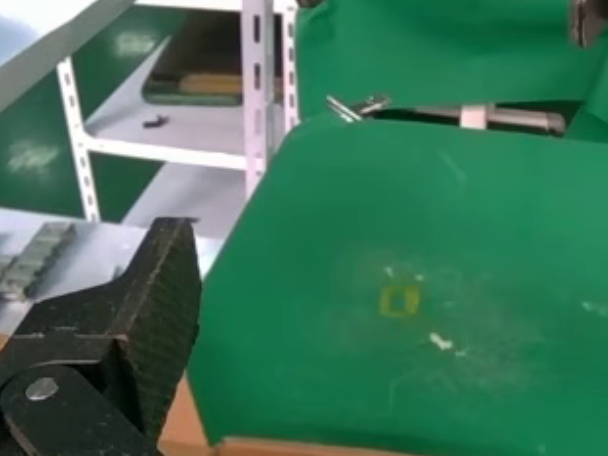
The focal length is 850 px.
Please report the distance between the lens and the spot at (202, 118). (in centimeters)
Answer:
176.6 centimeters
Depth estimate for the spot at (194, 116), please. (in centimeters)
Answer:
177.5 centimeters
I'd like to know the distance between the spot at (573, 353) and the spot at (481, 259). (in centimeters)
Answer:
12.4 centimeters
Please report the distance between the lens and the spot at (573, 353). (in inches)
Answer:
24.7 inches
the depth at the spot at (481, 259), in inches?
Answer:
28.3 inches
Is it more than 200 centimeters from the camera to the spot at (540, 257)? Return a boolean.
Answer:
False
